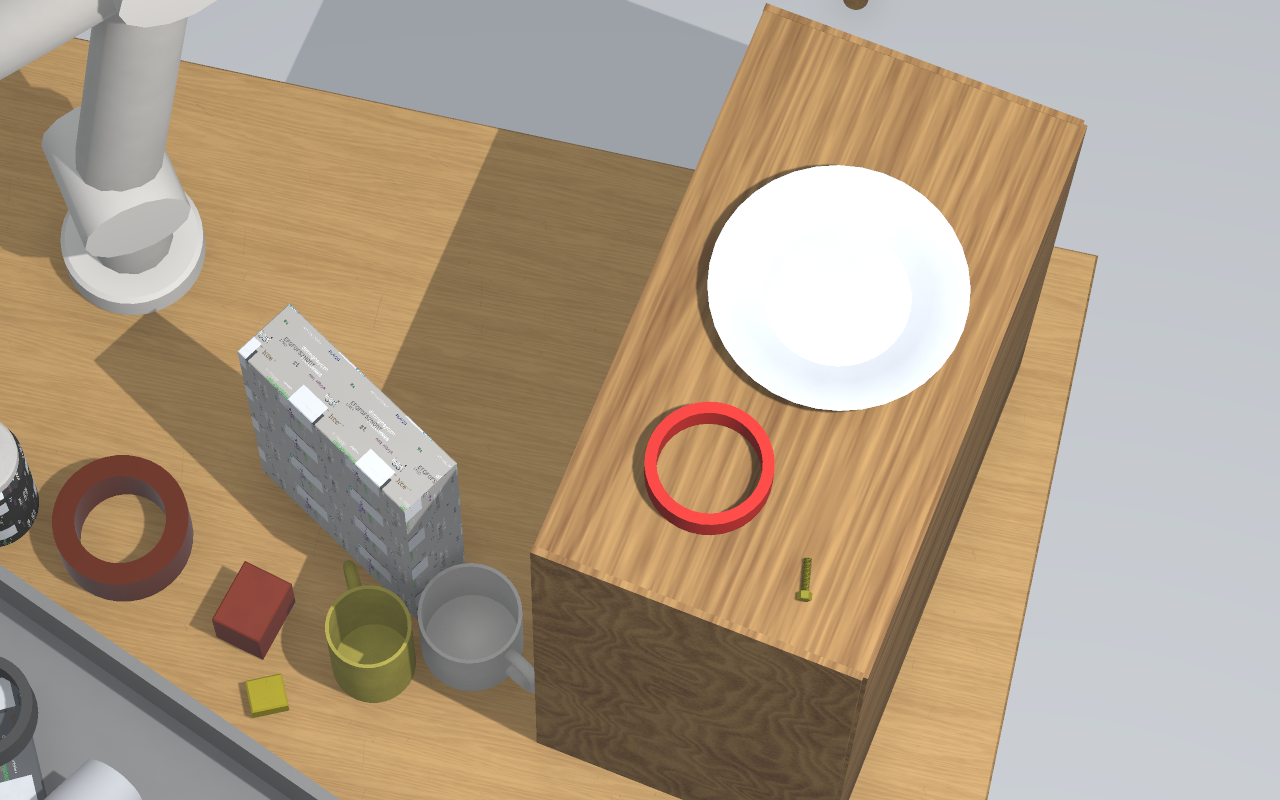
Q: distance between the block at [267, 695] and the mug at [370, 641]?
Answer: 0.10 m
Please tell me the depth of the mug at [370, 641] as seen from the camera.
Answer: 3.58 m
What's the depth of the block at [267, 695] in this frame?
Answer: 3.55 m
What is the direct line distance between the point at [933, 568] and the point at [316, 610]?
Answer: 0.52 m
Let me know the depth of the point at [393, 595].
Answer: 3.49 m
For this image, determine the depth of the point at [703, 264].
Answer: 3.15 m
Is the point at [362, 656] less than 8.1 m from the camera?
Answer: yes
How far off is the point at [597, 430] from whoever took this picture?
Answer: 3.10 m
